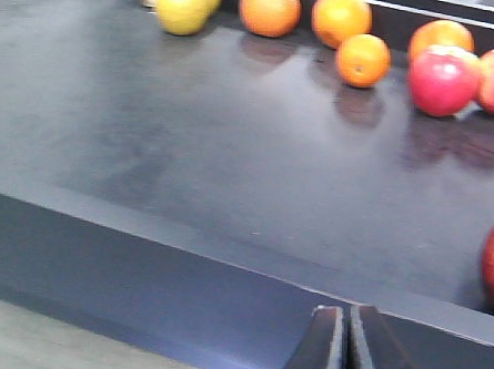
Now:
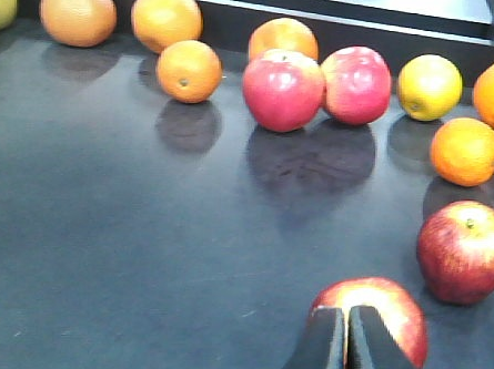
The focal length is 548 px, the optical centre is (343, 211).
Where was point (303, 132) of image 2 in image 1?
[455, 119]
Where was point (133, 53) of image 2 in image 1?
[309, 45]
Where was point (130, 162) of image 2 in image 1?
[317, 127]
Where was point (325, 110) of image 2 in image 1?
[477, 101]
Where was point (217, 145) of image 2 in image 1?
[384, 122]
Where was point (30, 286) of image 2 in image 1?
[258, 204]
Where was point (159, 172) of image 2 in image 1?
[340, 137]
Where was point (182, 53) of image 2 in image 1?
[360, 44]
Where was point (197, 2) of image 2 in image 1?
[367, 4]
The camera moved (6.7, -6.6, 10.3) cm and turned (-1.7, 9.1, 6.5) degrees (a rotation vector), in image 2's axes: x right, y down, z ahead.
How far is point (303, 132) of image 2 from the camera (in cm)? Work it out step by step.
Same point in image 1: (455, 119)
Lens distortion: small
Without the rotation = (455, 119) rotated by (1.7, -9.1, -6.5) degrees = (355, 97)
Parallax in x = 355 - 303 = 52 px
Pixels from centre = 355 - 343 = 12 px
Depth = (focal length * move right - pixels from centre * move ahead) / parallax = (548 * 6.7 - 12 * 10.3) / 52 = (3671.6 - 123.6) / 52 = 3548 / 52 = 68.2 cm
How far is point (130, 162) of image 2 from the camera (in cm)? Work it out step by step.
Same point in image 1: (317, 127)
Lens distortion: small
Without the rotation = (317, 127) rotated by (1.7, -9.1, -6.5) degrees = (218, 117)
Parallax in x = 218 - 130 = 88 px
Pixels from centre = 218 - 343 = -125 px
Depth = (focal length * move right - pixels from centre * move ahead) / parallax = (548 * 6.7 - (-125) * 10.3) / 88 = (3671.6 - (-1287.5)) / 88 = 4959.1 / 88 = 56.4 cm
